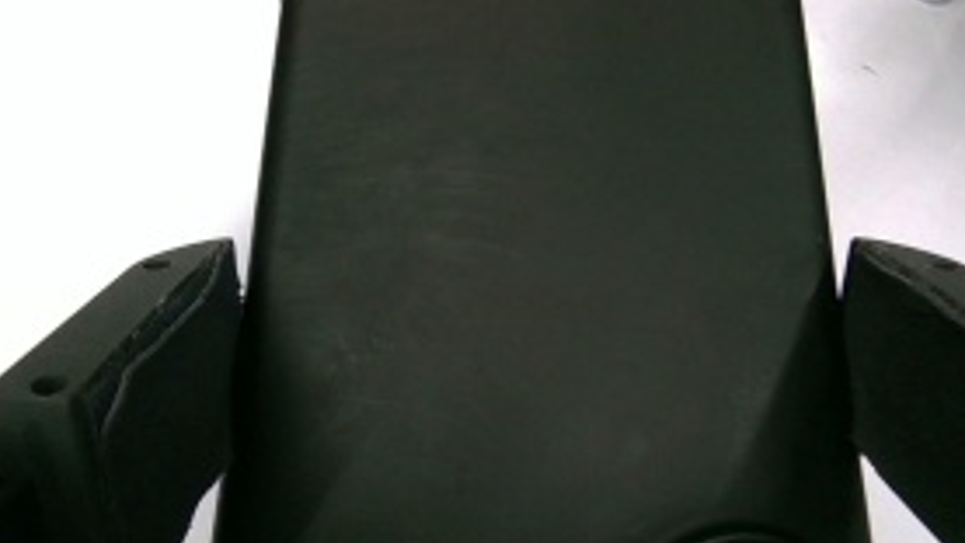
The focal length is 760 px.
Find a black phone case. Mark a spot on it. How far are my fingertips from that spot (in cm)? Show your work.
Where the fingertips would meet: at (558, 296), depth: about 11.2 cm
Black phone case: at (545, 447), depth: about 8.3 cm
Forward = object depth - fingertip depth = 8.3 - 11.2 = -2.9 cm
Right of the fingertips: about -0.4 cm
Down from the fingertips: about 1.6 cm
Total distance = sqrt(forward^2 + right^2 + down^2) = sqrt((-2.9)^2 + (-0.4)^2 + 1.6^2) = 3.3 cm
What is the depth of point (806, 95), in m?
0.098
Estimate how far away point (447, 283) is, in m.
0.089
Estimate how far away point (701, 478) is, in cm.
8.1
